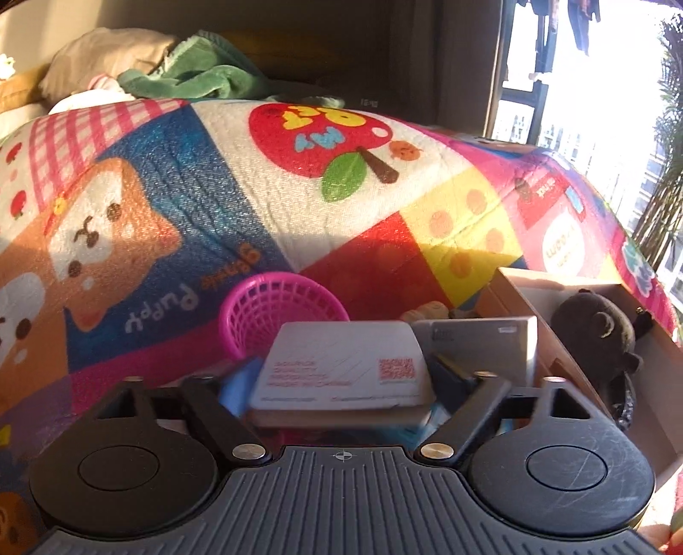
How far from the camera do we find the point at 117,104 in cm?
24.4

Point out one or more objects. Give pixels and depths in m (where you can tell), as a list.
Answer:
- pink basket (277, 312): 0.212 m
- flat white card pack (341, 367)

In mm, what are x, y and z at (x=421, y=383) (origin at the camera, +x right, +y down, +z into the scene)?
(30, 39, 115)

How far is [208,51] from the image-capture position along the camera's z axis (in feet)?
1.811

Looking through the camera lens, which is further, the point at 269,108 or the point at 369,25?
the point at 369,25

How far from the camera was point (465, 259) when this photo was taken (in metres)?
0.268

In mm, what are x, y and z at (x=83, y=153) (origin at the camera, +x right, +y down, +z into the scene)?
(-253, -125, 216)

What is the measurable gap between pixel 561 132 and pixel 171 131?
9.056ft

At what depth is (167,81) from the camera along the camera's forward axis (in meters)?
0.492

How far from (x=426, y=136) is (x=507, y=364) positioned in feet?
0.781

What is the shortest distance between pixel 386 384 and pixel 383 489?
0.215ft

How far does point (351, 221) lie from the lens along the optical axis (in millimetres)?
249

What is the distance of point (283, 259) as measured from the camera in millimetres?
249

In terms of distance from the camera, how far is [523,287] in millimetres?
226

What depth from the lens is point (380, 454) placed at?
0.061m

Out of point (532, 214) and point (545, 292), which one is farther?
point (532, 214)

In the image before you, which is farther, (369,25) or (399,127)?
(369,25)

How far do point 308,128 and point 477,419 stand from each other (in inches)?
9.98
